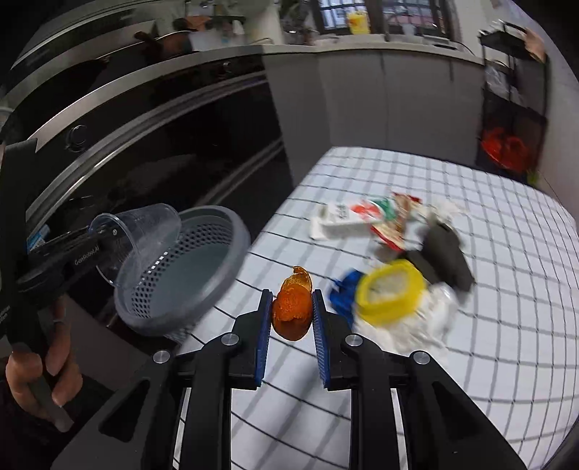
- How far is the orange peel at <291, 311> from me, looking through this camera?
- Roughly 11.0 cm from the viewpoint.
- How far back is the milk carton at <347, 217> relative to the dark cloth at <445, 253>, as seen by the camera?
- Depth difference is 9.8 cm.
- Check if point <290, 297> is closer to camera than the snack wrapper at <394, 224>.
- Yes
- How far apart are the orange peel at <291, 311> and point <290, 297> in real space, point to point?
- I'd say 0.9 cm.
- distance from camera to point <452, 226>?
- The camera is 27.2 cm from point <452, 226>.
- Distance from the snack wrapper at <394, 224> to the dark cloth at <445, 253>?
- 7.4 cm or so.
